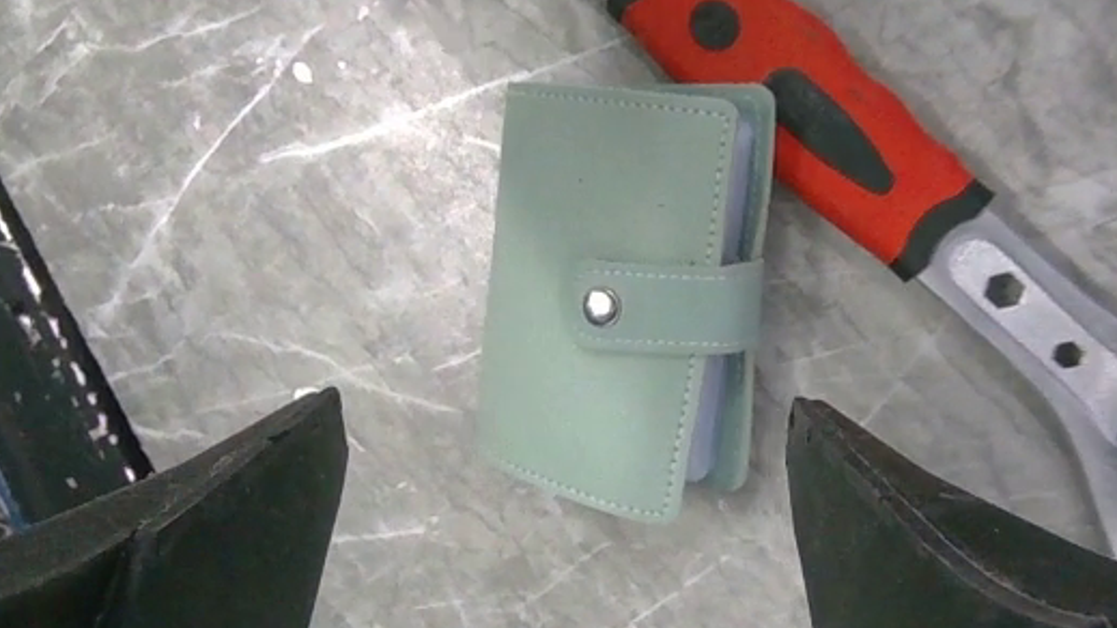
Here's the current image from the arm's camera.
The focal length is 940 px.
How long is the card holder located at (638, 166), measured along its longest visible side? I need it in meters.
0.106
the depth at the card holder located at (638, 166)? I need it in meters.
0.229
